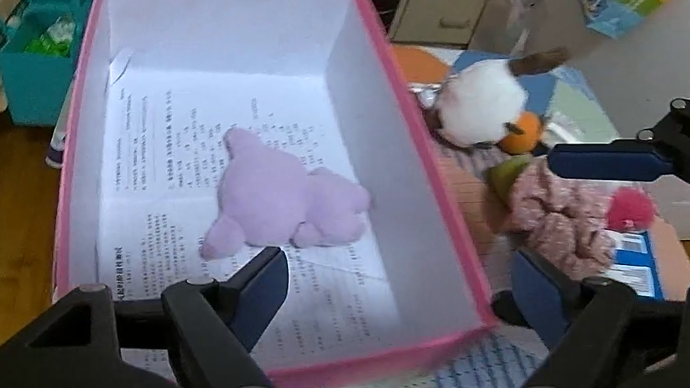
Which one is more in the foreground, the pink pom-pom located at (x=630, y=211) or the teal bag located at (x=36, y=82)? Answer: The pink pom-pom.
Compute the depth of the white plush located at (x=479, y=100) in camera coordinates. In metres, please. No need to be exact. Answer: 0.42 m.
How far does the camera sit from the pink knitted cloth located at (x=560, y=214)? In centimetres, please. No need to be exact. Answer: 38 cm.
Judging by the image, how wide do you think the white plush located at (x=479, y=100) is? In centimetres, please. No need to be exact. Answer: 8 cm.
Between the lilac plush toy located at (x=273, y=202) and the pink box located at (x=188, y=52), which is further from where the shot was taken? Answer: The pink box.
